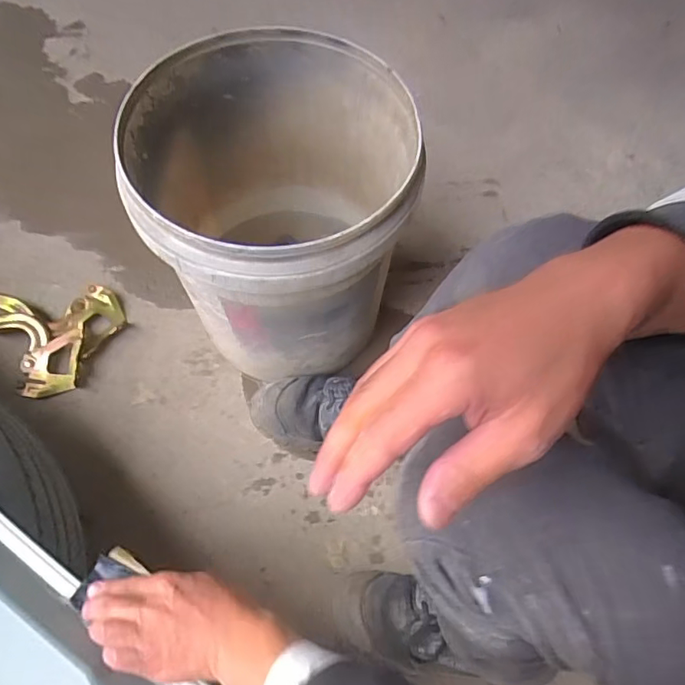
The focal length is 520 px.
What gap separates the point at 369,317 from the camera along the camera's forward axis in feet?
2.271

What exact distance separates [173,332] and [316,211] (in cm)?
29.3

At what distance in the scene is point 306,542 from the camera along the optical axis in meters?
0.688

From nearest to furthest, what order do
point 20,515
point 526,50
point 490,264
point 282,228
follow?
point 490,264, point 20,515, point 282,228, point 526,50

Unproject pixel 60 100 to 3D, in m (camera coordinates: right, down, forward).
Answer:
(-0.568, -0.487, 1.056)

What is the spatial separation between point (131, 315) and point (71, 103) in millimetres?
537

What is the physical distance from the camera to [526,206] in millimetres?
936

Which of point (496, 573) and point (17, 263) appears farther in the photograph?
point (17, 263)

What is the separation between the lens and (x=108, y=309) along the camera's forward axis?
0.818 metres

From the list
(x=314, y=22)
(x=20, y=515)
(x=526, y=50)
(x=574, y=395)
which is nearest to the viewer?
(x=574, y=395)

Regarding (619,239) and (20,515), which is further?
(20,515)

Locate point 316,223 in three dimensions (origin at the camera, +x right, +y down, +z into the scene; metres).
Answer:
(-0.041, -0.188, 0.829)

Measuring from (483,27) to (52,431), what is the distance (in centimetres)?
118.2

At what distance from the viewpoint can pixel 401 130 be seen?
0.581 metres

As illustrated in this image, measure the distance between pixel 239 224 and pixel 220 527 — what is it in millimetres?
448

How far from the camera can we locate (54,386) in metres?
0.764

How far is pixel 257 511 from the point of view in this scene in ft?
2.312

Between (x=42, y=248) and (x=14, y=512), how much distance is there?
54.9 centimetres

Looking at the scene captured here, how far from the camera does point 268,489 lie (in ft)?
2.345

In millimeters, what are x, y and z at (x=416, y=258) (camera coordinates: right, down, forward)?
(120, -136, 853)

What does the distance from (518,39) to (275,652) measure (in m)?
1.285

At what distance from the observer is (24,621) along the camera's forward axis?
442 mm
